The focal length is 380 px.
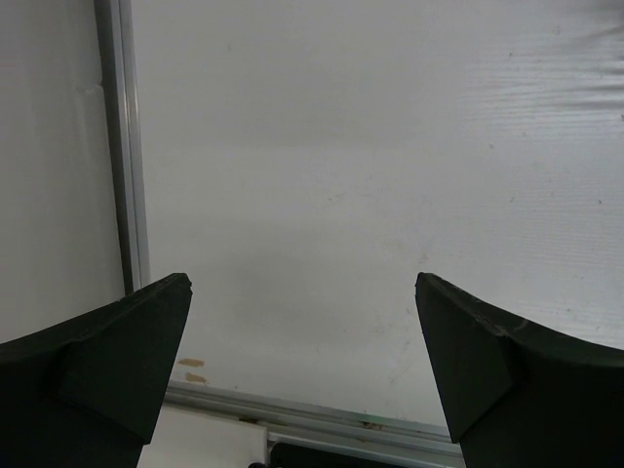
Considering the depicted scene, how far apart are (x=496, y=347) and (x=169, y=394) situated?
43.8 centimetres

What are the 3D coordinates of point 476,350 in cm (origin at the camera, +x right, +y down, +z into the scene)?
(4.0, 2.8, 9.5)

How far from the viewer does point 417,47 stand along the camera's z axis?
303 mm

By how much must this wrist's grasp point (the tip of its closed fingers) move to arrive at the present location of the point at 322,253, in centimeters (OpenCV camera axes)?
(1.3, -0.3, 20.4)

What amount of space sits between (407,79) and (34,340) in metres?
0.305

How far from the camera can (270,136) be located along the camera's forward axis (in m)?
0.347

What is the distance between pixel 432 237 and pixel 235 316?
20.9cm

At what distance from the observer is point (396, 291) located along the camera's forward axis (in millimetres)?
342

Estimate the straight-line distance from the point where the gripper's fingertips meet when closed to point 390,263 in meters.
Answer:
0.203

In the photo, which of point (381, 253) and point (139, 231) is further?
point (139, 231)

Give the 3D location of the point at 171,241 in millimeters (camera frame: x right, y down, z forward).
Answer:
(-149, 2, 395)

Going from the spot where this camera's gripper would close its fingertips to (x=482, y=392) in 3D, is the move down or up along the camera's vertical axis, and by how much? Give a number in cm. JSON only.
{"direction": "down", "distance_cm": 2.1}

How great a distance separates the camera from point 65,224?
1.330ft

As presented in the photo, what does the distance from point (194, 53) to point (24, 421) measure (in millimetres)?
357

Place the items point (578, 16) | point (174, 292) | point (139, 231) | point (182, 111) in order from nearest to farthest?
point (174, 292)
point (578, 16)
point (182, 111)
point (139, 231)

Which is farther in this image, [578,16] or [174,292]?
[578,16]

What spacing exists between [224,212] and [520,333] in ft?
1.054

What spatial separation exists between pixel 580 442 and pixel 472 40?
1.006 ft

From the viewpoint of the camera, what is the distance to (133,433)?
106 millimetres

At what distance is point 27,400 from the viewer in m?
0.068

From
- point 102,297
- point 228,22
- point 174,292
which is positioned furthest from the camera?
point 102,297

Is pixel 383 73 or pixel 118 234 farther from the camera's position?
pixel 118 234

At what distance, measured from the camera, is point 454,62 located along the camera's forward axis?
0.977 ft

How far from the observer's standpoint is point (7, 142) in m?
0.344

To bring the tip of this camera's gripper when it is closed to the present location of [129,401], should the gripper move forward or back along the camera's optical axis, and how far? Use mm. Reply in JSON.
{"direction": "back", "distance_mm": 46}

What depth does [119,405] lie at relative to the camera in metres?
0.099

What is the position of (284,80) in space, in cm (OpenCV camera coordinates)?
(-2.7, -14.0, 33.5)
